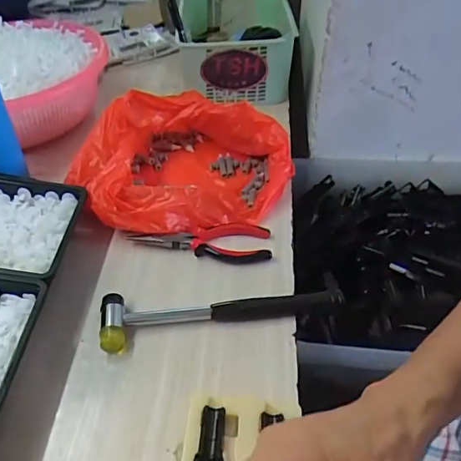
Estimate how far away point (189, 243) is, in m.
0.527
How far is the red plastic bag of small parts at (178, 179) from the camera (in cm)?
60.3
